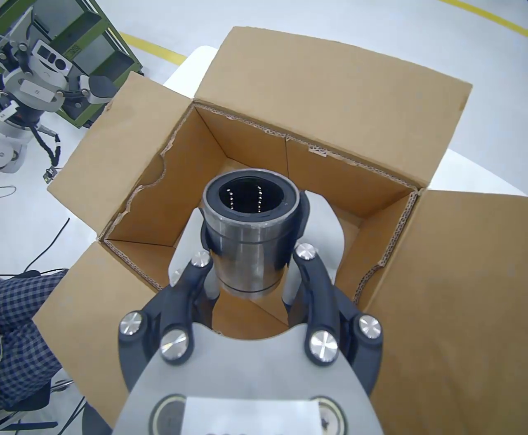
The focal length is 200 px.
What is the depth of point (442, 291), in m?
0.13
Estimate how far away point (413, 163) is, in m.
0.18
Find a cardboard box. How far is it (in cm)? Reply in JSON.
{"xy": [360, 127], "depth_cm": 20.1}
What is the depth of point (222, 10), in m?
1.63
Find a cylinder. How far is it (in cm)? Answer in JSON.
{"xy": [246, 265], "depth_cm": 10.3}
